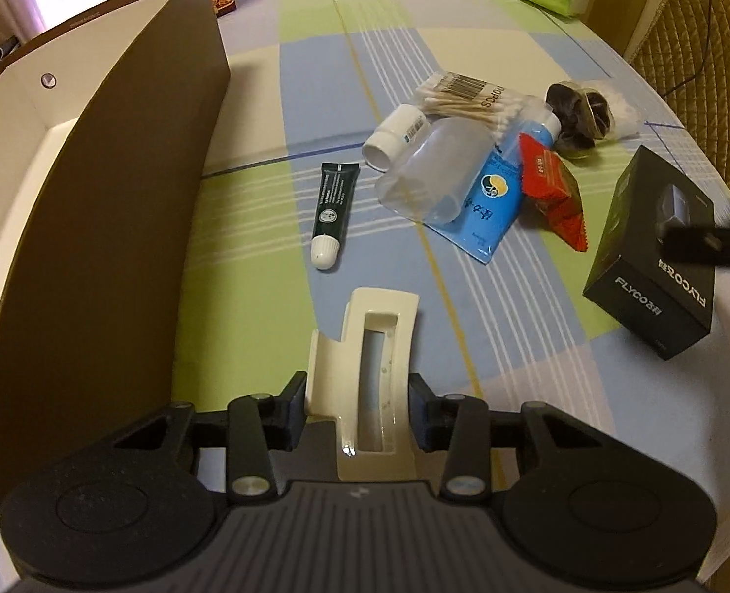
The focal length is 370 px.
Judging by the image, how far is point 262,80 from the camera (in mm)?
278

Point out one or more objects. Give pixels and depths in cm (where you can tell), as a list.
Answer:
- clear plastic bottle [431,174]
- brown bin [91,253]: 11.0 cm
- black box [657,253]: 15.6 cm
- blue tube [490,209]: 21.4 cm
- cream hair clip [367,366]: 16.4 cm
- red snack packet [554,194]: 18.3 cm

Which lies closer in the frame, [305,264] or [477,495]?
[477,495]

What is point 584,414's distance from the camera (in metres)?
0.166

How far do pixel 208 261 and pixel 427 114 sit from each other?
0.183 m

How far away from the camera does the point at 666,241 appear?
0.523 feet

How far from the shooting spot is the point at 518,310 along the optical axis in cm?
19.4

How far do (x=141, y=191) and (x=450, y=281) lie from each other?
0.170 metres

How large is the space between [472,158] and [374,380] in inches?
5.66

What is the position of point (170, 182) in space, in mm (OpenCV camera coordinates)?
(-111, -65, 182)

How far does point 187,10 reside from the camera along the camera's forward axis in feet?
0.545

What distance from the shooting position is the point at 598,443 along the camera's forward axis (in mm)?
69

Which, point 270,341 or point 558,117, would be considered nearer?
point 270,341

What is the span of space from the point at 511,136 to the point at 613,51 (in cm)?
36.2

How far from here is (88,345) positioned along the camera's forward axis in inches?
4.20

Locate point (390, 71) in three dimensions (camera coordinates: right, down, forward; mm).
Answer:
(24, -200, 282)

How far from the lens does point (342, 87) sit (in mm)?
271

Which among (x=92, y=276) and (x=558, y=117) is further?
(x=558, y=117)
